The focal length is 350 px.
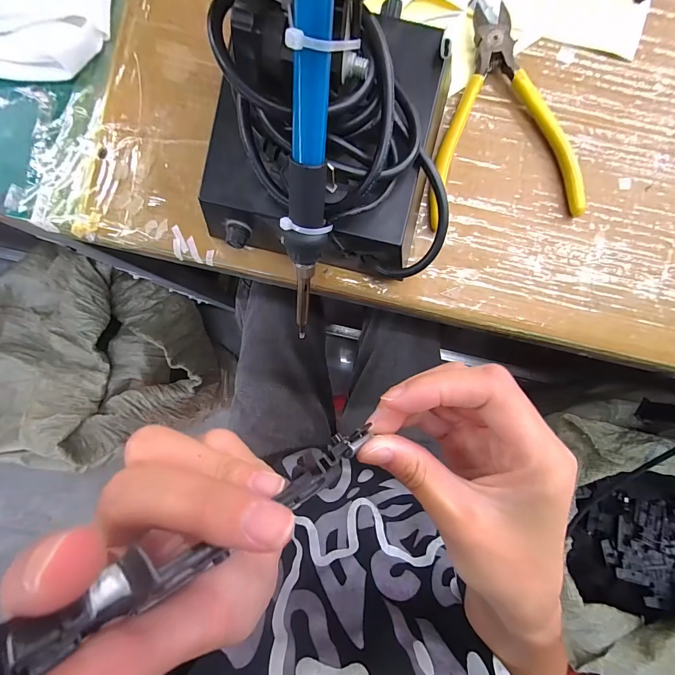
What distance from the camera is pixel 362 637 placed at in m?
0.229

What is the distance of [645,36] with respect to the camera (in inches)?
10.23

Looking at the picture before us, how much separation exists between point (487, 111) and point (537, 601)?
0.297 meters

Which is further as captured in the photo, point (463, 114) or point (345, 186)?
point (463, 114)

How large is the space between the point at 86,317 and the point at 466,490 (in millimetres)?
779

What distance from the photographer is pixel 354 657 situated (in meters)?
0.216

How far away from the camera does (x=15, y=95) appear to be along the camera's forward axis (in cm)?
27.6

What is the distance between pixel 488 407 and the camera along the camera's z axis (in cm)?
12.3

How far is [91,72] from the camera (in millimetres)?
271

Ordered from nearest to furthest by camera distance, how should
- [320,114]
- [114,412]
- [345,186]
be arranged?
[320,114], [345,186], [114,412]

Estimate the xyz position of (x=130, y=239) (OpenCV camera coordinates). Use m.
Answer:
(-0.150, -0.070, 0.264)

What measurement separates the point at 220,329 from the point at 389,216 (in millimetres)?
774

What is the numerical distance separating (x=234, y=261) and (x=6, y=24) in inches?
8.94

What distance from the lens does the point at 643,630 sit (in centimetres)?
48.5

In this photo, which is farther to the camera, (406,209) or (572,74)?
(572,74)

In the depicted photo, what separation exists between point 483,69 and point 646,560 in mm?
690

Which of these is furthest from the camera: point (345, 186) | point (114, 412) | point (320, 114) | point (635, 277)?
point (114, 412)

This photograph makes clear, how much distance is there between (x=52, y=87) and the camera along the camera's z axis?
0.273 meters

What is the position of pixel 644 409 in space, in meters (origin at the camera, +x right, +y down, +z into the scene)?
(0.437, 0.104, 0.477)

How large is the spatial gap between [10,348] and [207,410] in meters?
0.427

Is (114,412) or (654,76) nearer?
(654,76)

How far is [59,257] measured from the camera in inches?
28.75

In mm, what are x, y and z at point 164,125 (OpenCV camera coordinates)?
(-123, -150, 264)
